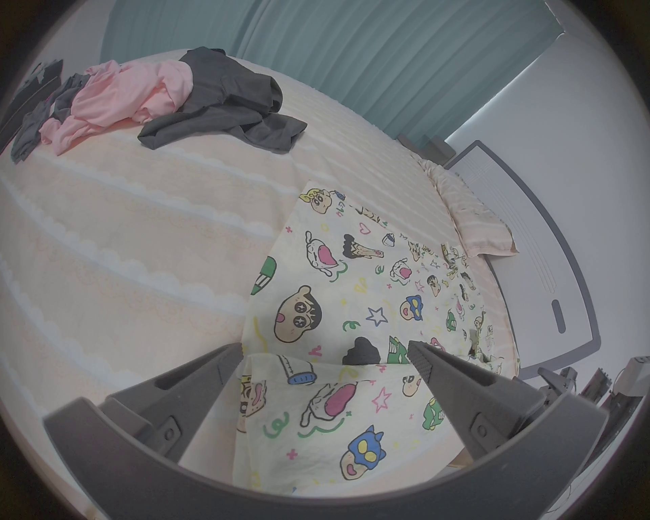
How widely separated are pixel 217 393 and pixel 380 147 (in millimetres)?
824

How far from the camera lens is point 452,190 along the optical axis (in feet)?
2.373

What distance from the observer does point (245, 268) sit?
14.5cm

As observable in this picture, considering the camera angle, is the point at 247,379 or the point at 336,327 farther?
the point at 336,327

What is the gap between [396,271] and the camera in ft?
0.840

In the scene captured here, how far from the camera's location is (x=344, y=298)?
178 millimetres

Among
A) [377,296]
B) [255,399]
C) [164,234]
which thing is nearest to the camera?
[255,399]

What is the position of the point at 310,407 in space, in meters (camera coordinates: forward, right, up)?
(0.107, -0.010, -0.110)

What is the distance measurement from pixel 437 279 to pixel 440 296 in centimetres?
4.0

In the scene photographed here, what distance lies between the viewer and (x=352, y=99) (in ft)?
3.244

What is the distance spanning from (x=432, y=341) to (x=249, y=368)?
261mm

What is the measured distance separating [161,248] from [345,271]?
178 millimetres

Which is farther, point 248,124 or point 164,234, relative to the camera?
point 248,124

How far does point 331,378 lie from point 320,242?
0.454 ft

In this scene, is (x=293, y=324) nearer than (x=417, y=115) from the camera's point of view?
Yes

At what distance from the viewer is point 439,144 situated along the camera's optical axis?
1162 mm

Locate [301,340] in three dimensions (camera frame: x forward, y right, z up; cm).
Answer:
(13.2, -1.8, -6.4)

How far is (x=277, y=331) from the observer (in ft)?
0.418

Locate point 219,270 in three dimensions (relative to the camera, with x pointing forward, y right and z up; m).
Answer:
(0.133, -0.086, -0.009)

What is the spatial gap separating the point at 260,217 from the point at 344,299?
0.404 feet

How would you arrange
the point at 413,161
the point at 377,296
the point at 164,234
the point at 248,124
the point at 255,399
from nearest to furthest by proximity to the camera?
1. the point at 255,399
2. the point at 164,234
3. the point at 377,296
4. the point at 248,124
5. the point at 413,161

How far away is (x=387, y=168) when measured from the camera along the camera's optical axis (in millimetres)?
494

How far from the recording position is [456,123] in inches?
40.72
